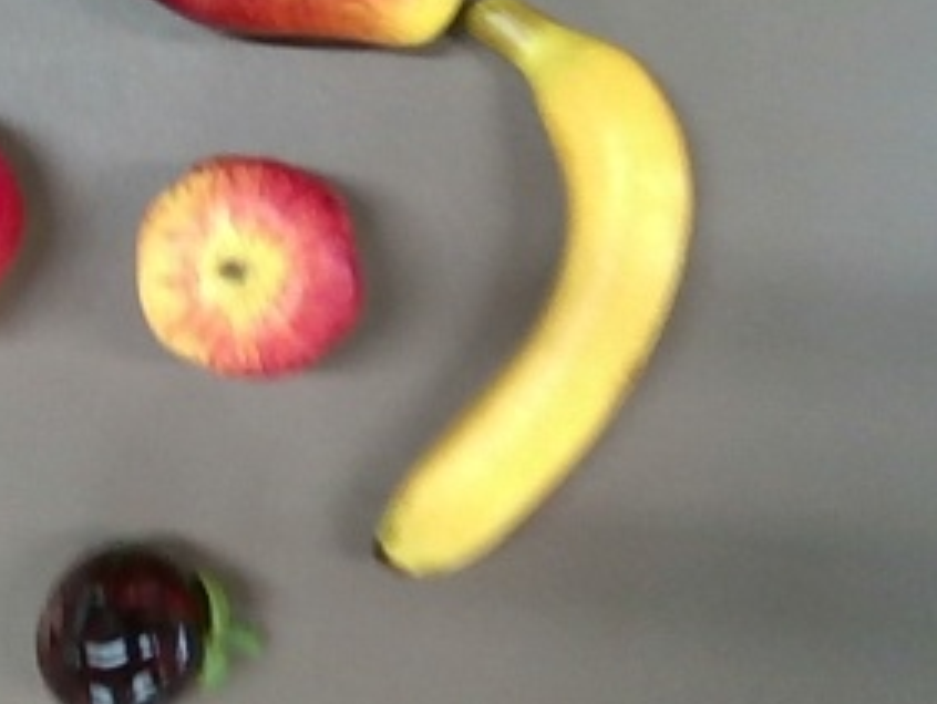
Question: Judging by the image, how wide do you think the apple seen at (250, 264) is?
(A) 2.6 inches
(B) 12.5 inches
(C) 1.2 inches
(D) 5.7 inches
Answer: (A) 2.6 inches

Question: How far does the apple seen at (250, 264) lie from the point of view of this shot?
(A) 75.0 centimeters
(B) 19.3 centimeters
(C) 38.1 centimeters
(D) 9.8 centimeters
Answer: (C) 38.1 centimeters

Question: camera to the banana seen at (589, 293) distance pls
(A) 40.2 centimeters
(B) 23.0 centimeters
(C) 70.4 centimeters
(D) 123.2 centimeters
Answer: (A) 40.2 centimeters

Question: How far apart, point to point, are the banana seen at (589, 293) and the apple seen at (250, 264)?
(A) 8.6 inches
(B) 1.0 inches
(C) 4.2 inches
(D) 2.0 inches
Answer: (C) 4.2 inches

